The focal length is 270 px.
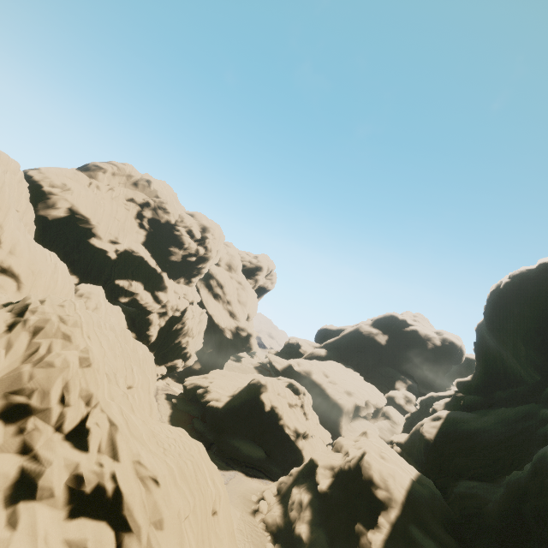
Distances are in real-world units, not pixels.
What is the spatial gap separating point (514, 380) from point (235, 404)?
44.1 metres

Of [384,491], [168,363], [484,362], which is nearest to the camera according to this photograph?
[384,491]

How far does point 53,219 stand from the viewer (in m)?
44.4

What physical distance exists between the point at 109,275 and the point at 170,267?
11.9 metres

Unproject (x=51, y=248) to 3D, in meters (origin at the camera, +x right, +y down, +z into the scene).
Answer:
(-36.90, -4.19, 45.50)

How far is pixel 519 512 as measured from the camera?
69.2ft

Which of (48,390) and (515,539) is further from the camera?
(515,539)

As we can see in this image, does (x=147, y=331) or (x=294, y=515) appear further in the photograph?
(x=147, y=331)

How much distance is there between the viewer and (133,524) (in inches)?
422

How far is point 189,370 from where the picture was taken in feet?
235

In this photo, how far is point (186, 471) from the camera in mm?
13969

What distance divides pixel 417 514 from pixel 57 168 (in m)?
72.3

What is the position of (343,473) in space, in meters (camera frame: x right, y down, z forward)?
(7.65, 21.91, 30.03)

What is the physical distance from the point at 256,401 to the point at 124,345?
75.6 ft

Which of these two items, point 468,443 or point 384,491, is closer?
point 384,491

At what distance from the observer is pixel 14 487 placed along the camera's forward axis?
34.3 ft

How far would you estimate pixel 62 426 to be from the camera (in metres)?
12.6

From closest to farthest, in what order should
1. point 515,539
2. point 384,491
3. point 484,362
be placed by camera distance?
1. point 515,539
2. point 384,491
3. point 484,362

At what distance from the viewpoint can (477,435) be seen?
34.9 meters

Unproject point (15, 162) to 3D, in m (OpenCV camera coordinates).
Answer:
(-36.95, -15.99, 39.22)

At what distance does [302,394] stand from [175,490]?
130ft

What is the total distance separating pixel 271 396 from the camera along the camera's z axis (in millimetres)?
43531

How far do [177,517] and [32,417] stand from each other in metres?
7.83
